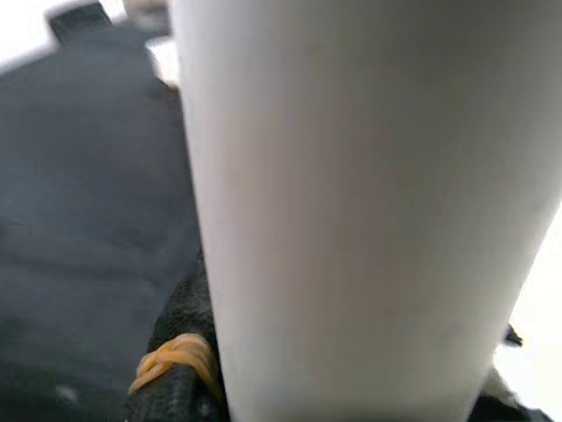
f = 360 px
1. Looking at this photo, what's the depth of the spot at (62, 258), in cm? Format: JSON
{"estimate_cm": 22.3}
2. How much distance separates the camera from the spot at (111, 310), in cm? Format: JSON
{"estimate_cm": 19.0}
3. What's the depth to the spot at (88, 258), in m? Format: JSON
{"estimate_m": 0.223}
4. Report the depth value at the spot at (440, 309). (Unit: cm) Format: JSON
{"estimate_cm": 5.1}
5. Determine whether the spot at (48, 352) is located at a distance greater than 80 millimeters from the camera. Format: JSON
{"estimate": true}
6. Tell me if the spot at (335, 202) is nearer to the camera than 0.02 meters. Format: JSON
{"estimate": false}
